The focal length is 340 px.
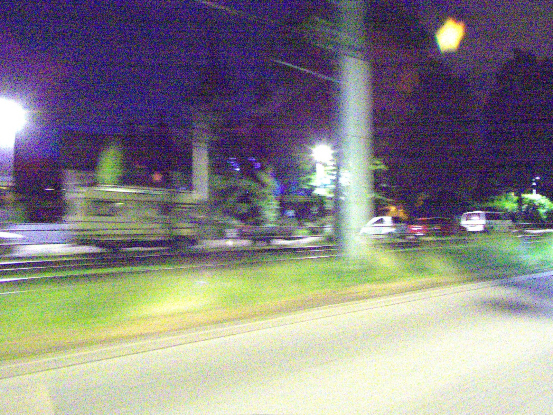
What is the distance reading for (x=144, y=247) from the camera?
13.2 m

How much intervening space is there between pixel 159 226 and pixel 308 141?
9035 millimetres

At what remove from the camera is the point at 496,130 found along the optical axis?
2851cm

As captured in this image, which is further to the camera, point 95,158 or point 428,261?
point 95,158

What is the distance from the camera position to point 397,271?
6.98 metres

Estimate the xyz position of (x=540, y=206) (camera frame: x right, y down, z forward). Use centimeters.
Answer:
(3326, -6, 4428)

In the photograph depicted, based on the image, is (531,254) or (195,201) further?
(195,201)

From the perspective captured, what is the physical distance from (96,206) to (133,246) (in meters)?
2.76

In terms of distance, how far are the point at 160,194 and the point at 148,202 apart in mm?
606

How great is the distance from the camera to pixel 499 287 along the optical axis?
21.9 ft

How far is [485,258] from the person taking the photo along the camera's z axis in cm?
864

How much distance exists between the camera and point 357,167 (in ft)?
22.3

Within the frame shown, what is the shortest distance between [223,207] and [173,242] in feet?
28.8

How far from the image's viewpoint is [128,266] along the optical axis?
797cm

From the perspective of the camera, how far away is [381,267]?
6.93 m

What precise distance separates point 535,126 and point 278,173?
2247 cm

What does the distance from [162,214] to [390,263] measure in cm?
989

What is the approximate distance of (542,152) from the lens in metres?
27.0

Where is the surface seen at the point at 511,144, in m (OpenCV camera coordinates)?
(18.41, -4.77, 27.41)

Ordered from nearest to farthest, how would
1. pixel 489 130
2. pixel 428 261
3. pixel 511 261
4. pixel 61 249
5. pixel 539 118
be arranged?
pixel 428 261
pixel 511 261
pixel 61 249
pixel 539 118
pixel 489 130

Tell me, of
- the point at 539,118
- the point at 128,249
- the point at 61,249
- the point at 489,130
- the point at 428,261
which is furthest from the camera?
the point at 489,130

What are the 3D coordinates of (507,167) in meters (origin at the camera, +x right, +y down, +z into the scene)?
(18.33, -3.02, 27.77)

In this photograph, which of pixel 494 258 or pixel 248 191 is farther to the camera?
pixel 248 191
